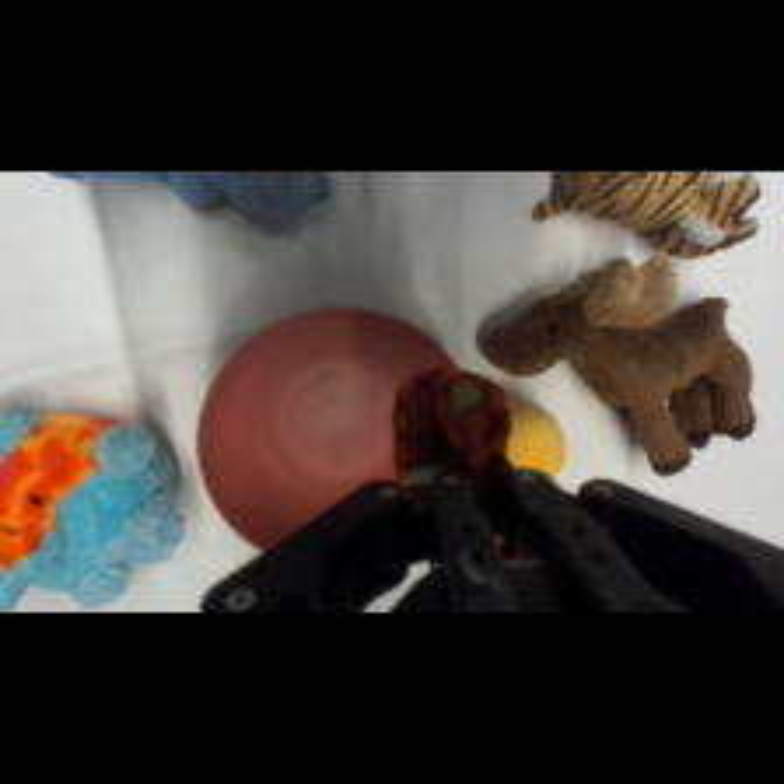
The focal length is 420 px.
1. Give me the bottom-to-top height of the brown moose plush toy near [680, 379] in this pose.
I'd say 62 millimetres.
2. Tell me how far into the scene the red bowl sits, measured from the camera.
The depth is 312 millimetres.
